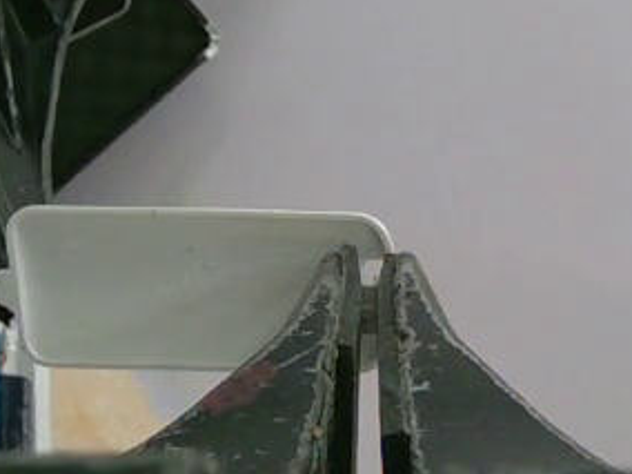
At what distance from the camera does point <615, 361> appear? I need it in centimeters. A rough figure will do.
67
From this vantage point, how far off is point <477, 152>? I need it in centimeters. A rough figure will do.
71
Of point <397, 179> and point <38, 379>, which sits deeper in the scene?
point <397, 179>
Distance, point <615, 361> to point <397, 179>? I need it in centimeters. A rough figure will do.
21
